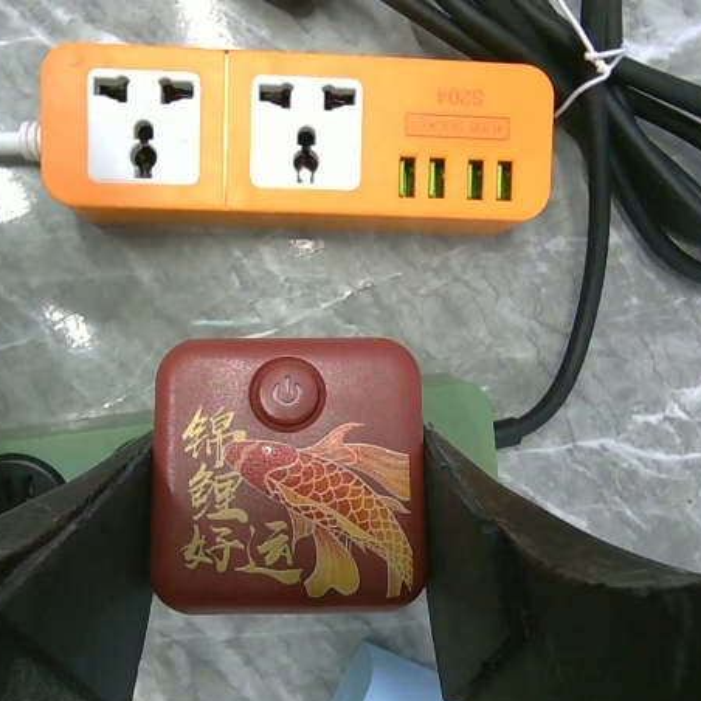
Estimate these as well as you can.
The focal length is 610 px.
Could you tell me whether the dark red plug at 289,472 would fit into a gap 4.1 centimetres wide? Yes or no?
no
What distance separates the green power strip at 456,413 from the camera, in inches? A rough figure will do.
approximately 8 inches
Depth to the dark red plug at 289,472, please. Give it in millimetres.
approximately 123 millimetres
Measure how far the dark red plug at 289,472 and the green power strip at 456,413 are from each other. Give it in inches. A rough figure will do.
approximately 4 inches
